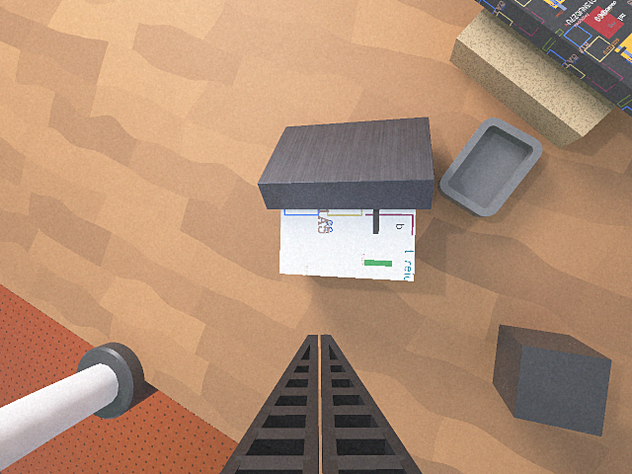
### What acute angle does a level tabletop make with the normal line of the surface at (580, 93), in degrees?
90°

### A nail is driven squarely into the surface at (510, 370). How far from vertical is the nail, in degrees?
90°

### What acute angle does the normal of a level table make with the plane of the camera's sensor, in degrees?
75°

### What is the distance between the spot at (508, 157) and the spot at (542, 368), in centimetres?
17.7cm

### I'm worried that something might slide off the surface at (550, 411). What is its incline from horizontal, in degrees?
0°

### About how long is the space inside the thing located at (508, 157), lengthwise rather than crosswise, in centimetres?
6.4cm

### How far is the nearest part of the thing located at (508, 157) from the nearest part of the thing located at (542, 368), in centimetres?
10.1cm

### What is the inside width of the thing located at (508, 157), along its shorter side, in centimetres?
4.2cm

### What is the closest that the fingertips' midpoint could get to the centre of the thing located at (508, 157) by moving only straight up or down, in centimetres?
14.0cm

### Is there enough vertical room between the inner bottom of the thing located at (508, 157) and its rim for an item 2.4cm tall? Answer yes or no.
no

